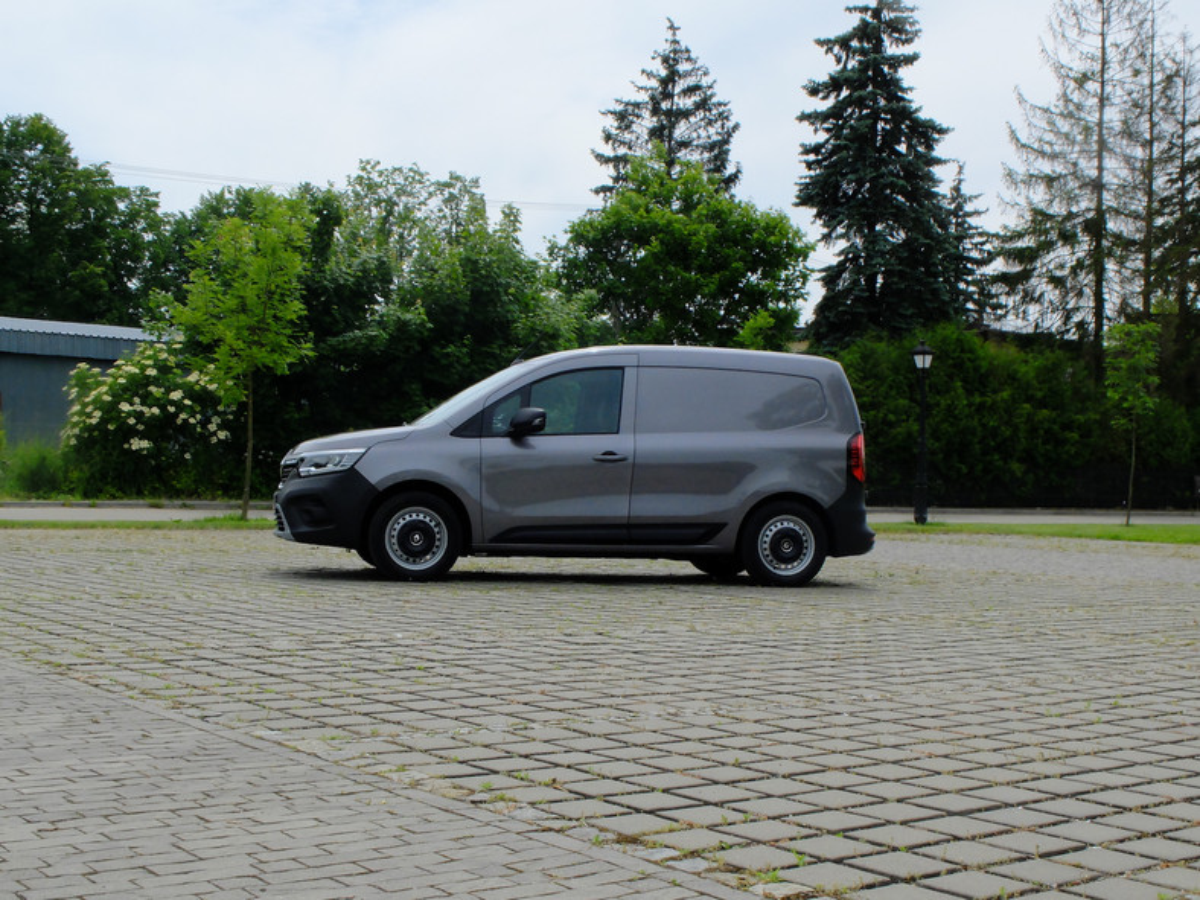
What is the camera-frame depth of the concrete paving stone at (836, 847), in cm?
394.9
